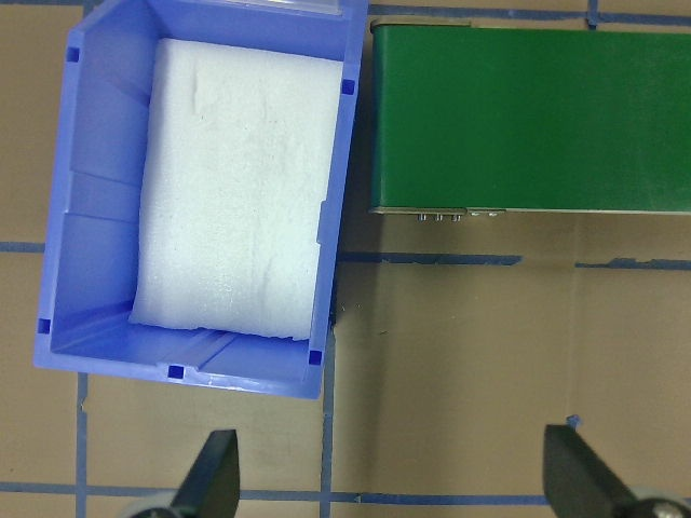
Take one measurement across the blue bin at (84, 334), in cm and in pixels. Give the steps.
Real size ≈ 19.8 cm
Edge pixels: (55, 168), (341, 199)
Apparent size = √((341 − 55)² + (199 − 168)²) = 288 px
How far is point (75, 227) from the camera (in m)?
0.36
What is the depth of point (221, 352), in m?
0.40
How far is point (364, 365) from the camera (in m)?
0.49
